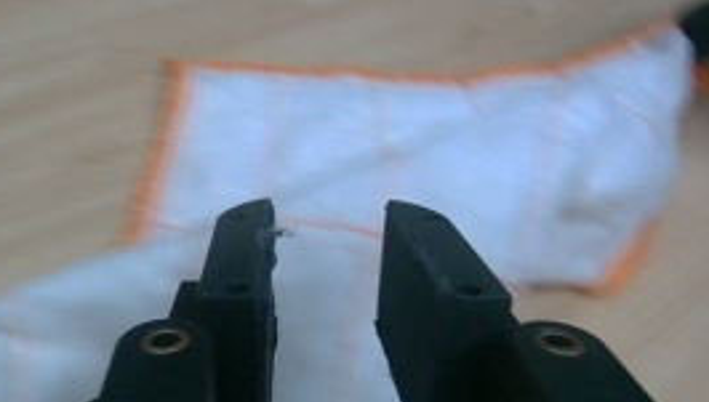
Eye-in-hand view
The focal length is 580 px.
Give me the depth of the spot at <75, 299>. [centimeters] 17.7 cm
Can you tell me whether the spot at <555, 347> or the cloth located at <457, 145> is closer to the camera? the spot at <555, 347>
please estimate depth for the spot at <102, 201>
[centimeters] 20.6 cm
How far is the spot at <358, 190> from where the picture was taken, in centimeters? 23.2 cm
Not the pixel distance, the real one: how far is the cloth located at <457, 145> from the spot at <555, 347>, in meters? 0.189 m
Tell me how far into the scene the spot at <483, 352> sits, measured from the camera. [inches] 3.1 in
